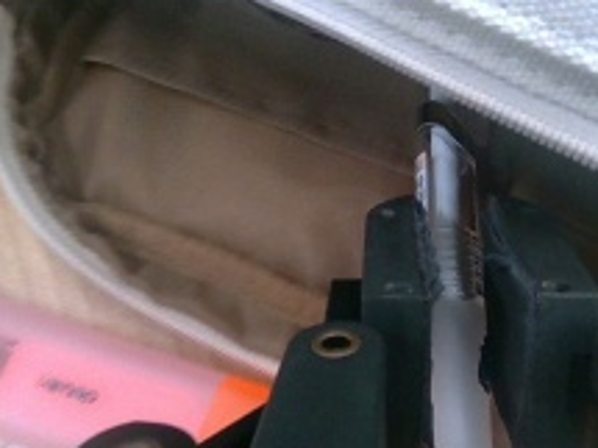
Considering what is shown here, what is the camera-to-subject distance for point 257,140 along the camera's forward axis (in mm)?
145

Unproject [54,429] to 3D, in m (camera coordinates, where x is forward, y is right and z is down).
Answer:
(0.122, -0.045, 0.038)

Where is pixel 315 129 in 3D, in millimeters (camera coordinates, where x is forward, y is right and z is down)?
(141, 4, -22)

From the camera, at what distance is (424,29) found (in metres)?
0.076

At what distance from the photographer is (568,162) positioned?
0.123 m

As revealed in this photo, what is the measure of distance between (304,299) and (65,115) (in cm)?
7.7

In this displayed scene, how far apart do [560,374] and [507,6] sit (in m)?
0.045

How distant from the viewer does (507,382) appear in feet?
0.254

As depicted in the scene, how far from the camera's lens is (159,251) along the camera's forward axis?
0.446ft

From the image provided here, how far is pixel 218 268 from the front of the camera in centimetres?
13.2

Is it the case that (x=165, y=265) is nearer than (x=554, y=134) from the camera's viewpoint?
No

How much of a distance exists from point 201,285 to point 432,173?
0.060 meters

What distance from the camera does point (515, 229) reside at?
0.272ft

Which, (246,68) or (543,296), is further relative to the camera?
(246,68)

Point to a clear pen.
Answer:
(451, 296)

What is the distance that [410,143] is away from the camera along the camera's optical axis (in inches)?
5.33

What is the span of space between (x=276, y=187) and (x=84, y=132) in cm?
4.9

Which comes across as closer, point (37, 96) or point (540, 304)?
point (540, 304)
